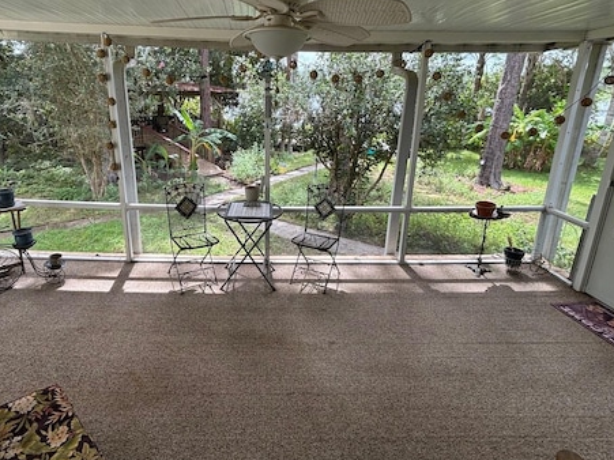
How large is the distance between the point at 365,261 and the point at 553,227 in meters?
2.12

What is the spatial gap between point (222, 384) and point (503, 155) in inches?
186

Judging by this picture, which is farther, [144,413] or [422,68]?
[422,68]

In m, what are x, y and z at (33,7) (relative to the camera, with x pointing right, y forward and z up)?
(-2.15, 2.48, 1.75)

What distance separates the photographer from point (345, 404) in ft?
8.09

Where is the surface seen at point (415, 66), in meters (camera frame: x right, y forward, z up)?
(1.16, 4.07, 1.82)

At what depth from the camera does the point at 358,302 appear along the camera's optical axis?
364cm

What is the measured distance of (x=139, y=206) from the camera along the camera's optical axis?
3.84 meters

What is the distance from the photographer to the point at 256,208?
361 centimetres

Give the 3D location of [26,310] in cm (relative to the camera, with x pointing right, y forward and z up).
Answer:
(-244, 301, -70)

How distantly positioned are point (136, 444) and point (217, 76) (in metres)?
4.22

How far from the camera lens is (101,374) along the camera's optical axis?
8.08 feet

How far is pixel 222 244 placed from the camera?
4673mm

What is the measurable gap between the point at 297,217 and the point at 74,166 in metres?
2.94

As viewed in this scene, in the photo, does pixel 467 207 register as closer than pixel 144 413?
No

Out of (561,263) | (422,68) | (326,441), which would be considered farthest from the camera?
(561,263)

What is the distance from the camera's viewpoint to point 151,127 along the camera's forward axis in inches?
168

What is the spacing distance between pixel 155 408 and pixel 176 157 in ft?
10.0

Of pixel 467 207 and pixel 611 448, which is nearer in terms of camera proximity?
pixel 611 448

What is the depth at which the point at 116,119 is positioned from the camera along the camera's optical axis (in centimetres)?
348

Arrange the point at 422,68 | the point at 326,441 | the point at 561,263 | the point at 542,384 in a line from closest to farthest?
1. the point at 326,441
2. the point at 542,384
3. the point at 422,68
4. the point at 561,263

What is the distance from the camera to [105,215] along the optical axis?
478 centimetres

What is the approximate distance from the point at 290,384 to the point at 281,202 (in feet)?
7.60
